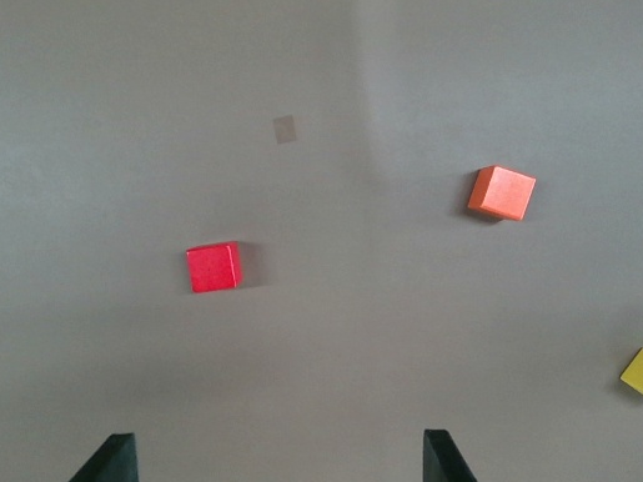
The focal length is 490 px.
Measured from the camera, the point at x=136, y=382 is 23.2 inches away.
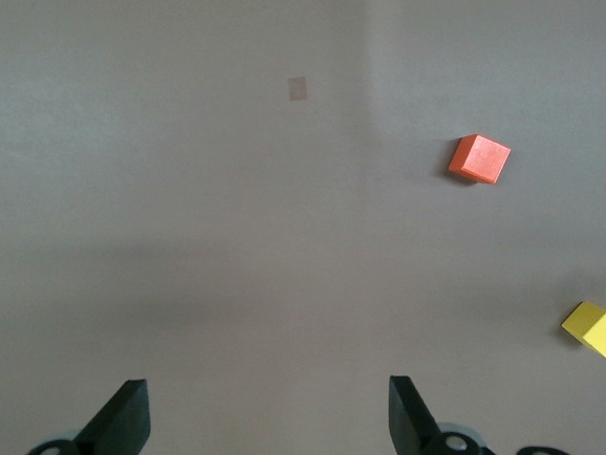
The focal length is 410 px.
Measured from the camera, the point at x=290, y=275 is 23.1 inches away.
